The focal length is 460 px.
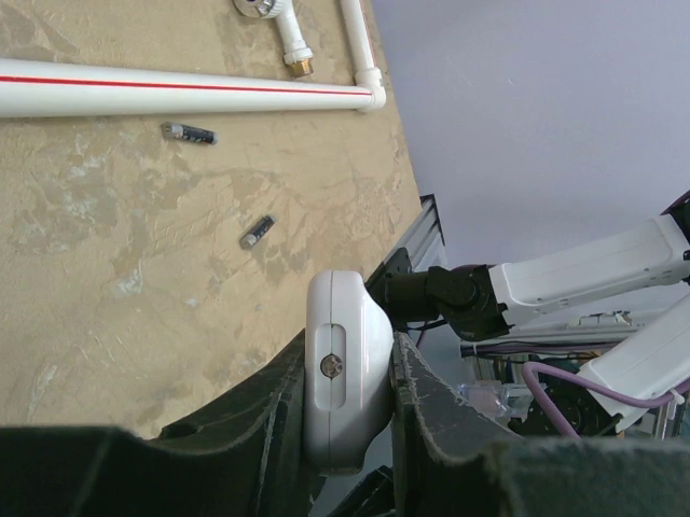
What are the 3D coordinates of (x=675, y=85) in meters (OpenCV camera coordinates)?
(0.468, -0.246, 0.617)

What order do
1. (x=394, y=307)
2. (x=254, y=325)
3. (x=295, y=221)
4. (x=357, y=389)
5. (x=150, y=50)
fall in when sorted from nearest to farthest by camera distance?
(x=357, y=389) < (x=150, y=50) < (x=254, y=325) < (x=295, y=221) < (x=394, y=307)

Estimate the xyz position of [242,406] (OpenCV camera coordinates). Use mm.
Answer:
(-19, 27, 86)

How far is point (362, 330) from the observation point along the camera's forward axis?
11.5 centimetres

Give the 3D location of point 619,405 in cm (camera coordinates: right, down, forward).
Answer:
(24.2, 13.0, 38.6)

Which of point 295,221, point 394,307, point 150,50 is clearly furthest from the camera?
point 394,307

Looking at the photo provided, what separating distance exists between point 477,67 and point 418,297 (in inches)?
15.78

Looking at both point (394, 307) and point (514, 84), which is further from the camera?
point (514, 84)

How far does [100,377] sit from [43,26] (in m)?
0.187

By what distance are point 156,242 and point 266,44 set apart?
9.17 inches

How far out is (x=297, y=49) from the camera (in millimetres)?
442

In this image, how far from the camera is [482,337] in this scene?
0.533 meters

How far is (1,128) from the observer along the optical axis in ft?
0.754

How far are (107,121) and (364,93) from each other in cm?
33.4

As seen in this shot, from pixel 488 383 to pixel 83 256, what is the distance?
0.745 metres

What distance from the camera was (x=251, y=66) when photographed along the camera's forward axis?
40.8 centimetres

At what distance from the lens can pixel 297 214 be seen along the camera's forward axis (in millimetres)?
441

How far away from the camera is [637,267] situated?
0.446 meters

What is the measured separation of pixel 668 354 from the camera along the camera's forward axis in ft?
1.283

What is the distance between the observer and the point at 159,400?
0.287 meters

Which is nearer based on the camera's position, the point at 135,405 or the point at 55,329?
the point at 55,329

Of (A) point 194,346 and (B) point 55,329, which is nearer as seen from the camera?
(B) point 55,329

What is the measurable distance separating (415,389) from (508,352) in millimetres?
834
